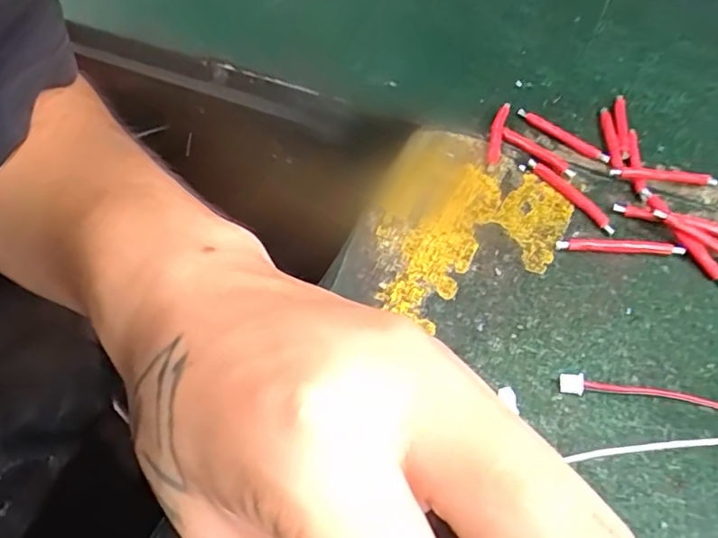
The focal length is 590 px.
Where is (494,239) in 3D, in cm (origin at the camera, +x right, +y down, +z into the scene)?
(6.6, -1.4, 29.0)

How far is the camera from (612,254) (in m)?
0.282

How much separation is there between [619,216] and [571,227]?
2.6 cm

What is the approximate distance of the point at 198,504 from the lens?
0.129 metres

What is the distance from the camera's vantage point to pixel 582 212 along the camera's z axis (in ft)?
0.984

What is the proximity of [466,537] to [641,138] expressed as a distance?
0.304m

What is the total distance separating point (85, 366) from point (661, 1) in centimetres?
45.9

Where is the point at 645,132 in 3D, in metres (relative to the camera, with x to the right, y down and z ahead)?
(0.166, -0.079, 0.343)

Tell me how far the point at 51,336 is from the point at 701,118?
1.289 ft

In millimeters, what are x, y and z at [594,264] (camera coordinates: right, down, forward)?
(112, -2, 280)

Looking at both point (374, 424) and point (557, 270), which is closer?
point (374, 424)

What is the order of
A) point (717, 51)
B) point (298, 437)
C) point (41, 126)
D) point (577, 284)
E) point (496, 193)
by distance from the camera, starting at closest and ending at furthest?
point (298, 437) < point (41, 126) < point (577, 284) < point (496, 193) < point (717, 51)

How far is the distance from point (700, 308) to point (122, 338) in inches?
9.49

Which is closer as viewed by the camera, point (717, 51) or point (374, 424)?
point (374, 424)

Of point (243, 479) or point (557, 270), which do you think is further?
point (557, 270)

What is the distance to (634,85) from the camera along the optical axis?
15.05 inches

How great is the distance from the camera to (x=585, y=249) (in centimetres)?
28.6

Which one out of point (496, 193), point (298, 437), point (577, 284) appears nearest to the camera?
point (298, 437)

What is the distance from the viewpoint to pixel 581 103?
1.198ft

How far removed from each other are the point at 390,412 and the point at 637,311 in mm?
192

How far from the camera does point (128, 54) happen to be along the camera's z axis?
432 mm

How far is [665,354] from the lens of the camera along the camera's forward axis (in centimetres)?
25.1

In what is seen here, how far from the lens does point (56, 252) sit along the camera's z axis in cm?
19.5
